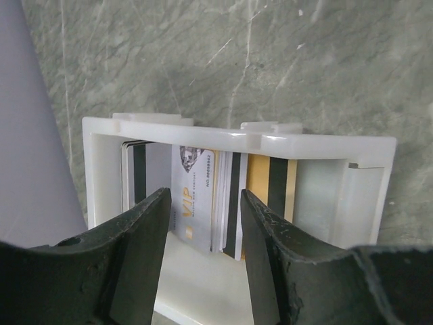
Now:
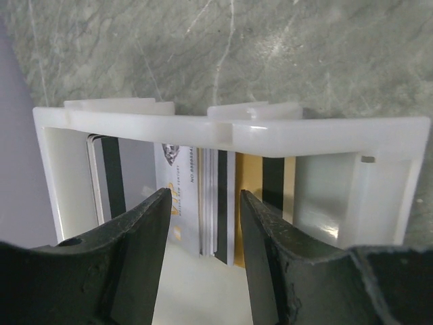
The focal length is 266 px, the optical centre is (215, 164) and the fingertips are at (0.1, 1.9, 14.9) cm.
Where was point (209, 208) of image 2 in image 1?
[221, 209]
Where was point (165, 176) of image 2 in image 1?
[181, 181]
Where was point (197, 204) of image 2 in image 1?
[210, 205]
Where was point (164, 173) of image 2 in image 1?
[180, 179]
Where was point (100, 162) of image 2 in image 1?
[131, 166]
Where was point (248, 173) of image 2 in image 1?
[255, 179]
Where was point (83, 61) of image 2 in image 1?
[109, 79]
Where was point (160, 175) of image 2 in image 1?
[176, 180]
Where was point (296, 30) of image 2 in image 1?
[299, 68]
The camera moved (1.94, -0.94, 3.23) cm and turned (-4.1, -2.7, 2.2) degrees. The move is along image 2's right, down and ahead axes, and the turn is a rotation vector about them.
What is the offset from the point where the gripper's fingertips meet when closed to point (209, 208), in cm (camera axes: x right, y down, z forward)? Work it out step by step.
Same point in image 1: (221, 209)
Lens distortion: small
Without the rotation = (221, 209) rotated by (4.1, 2.7, -2.2) degrees = (235, 189)
Disparity in x = 235 - 209 = 26 px
Pixels from centre = 235 - 215 = 20 px
Depth = (focal length * move right - pixels from centre * move ahead) / disparity = (266 * 1.94 - 20 * 3.23) / 26 = (516.04 - 64.6) / 26 = 451.44 / 26 = 17.4 cm
Right of the camera = (x - centre x) * depth / focal length = (209 - 215) * 17.4 / 266 = -0.4 cm
Down from the camera = (y - centre y) * depth / focal length = (208 - 164) * 17.4 / 266 = 2.9 cm
From the fingertips = (right, down, depth) - fingertips = (-0.4, 2.9, 17.4) - (0.1, 1.9, 14.9) = (-0.5, 1.0, 2.5) cm
Between the fingers? no
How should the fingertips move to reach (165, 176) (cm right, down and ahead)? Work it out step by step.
Same point in image 1: (181, 181)
Lens distortion: small
Without the rotation = (181, 181) rotated by (4.1, 2.7, -2.2) degrees = (194, 163)
Disparity in x = 194 - 165 = 29 px
Pixels from centre = 194 - 215 = -21 px
Depth = (focal length * move right - pixels from centre * move ahead) / disparity = (266 * 1.94 - (-21) * 3.23) / 29 = (516.04 - (-67.83)) / 29 = 583.87 / 29 = 20.1 cm
Right of the camera = (x - centre x) * depth / focal length = (165 - 215) * 20.1 / 266 = -3.8 cm
Down from the camera = (y - centre y) * depth / focal length = (176 - 164) * 20.1 / 266 = 0.9 cm
From the fingertips = (right, down, depth) - fingertips = (-3.8, 0.9, 20.1) - (0.1, 1.9, 14.9) = (-3.9, -1.0, 5.2) cm
Between the fingers? no
